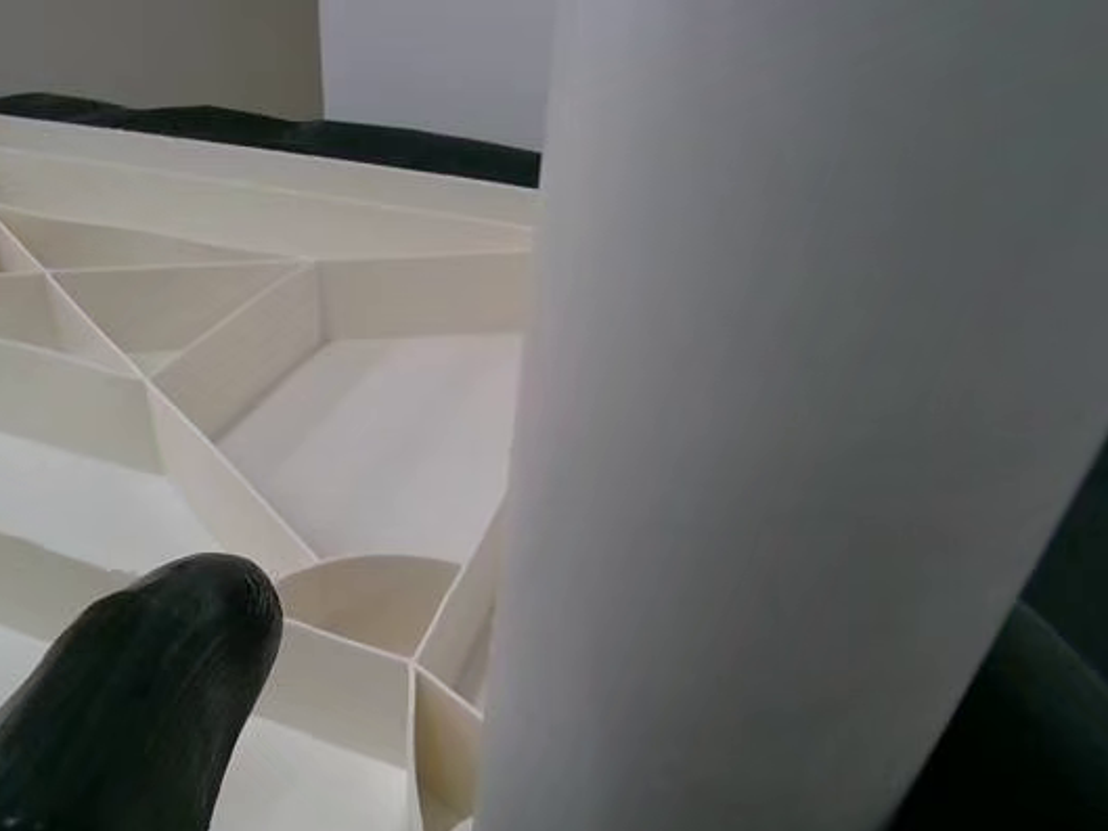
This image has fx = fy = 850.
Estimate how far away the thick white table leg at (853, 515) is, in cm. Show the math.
Physical span ≈ 3.3 cm
Opposite edges: (514, 463), (1042, 544)
Span in the image = sqrt((1042 - 514)^2 + (544 - 463)^2) = 534 px
Distance from the camera = focal length * physical span / span in the image = 850 * 3.3 / 534 = 5.3 cm
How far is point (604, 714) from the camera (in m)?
0.057
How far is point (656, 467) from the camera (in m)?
0.050
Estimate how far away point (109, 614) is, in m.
0.073
